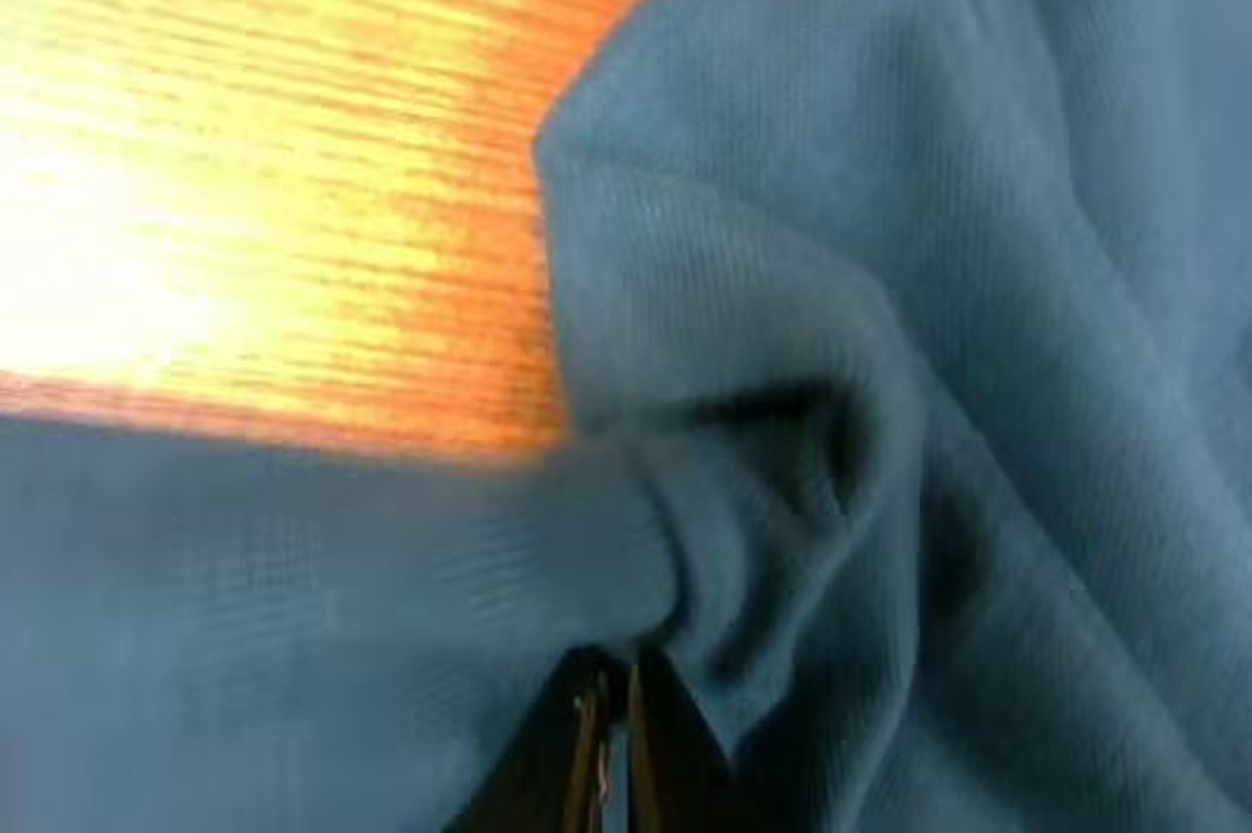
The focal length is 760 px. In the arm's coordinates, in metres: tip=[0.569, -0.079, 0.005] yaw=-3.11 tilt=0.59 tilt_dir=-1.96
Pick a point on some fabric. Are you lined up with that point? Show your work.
Fabric: pixel (955, 480)
Where the gripper would land: (592, 659)
Error right in the picture ≈ 0.059 m
Error up in the picture ≈ 0.026 m
Picture right, in the arm's axes = (cos(yaw), sin(yaw)) = (cos(-3.11), sin(-3.11)) = (-1.000, -0.032)
Picture up, in the arm's axes = (-sin(yaw), cos(yaw)) = (0.032, -1.000)
Move = error right · picture right + error up · picture up = 0.059 · (-1.000, -0.032) + 0.026 · (0.032, -1.000) = (-0.058, -0.028) m
New position = tip + move = (0.569, -0.079) + (-0.058, -0.028) = (0.511, -0.107) m
Length of the move = √((-0.058)² + (-0.028)²) = 0.064 m
Lined up (within 0.02 m)? 0.064 ≥ 0.02, so no
